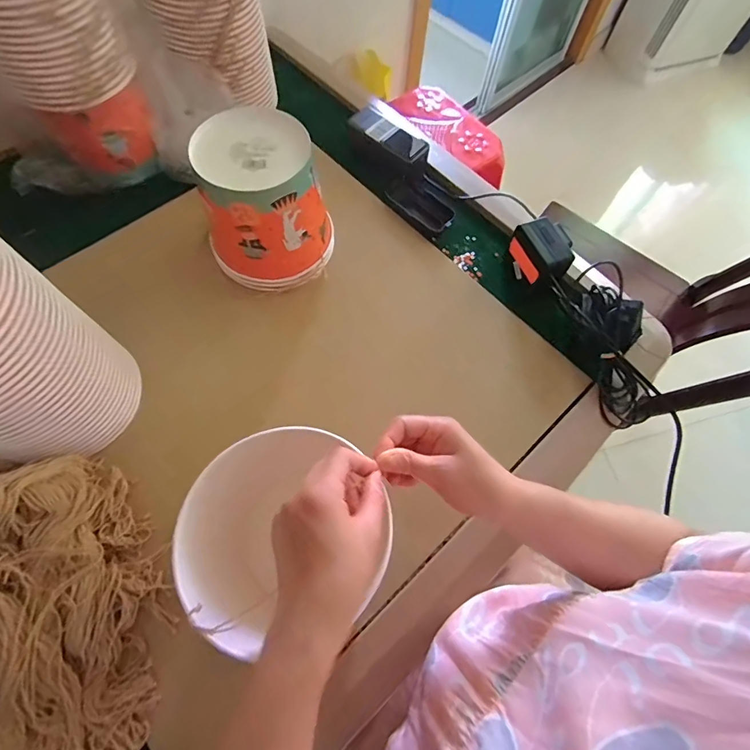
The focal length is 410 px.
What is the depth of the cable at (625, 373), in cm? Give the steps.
Edges: (580, 272), (671, 505)
True size ≈ 30.9 cm
Size in pixels = √((671 − 580)² + (505 − 272)²) = 250 px
Depth = focal length × true size / size in pixels = 410 × 30.9 / 250 = 50.7 cm
